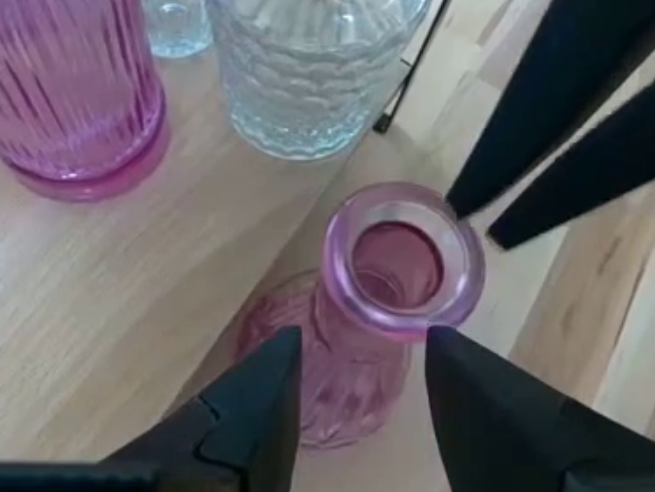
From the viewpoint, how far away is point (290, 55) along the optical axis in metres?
0.169

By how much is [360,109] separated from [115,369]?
129mm

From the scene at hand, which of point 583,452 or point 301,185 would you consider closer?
point 583,452

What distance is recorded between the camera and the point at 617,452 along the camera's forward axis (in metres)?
0.061

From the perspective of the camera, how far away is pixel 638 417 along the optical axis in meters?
0.263

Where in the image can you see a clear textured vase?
[315, 28]

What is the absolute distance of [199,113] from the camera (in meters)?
0.234

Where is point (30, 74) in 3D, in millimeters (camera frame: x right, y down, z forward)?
(-83, -48, 158)

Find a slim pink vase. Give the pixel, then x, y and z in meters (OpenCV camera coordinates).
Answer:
(367,327), at (0.008, 0.016, 0.114)

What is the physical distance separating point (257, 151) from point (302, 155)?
0.062 ft

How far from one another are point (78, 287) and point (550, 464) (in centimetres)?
18.2

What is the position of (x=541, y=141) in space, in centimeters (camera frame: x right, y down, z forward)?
(2.6, -1.2, 6.8)

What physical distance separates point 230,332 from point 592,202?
6.72 inches

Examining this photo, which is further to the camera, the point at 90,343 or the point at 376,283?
the point at 90,343

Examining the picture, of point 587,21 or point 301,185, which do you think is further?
point 301,185

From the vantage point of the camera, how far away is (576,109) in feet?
0.215

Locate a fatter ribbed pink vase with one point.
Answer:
(43,62)

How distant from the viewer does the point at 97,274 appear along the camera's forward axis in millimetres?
206

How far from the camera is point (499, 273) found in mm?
279

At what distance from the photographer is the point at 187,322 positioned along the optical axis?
20.5 centimetres
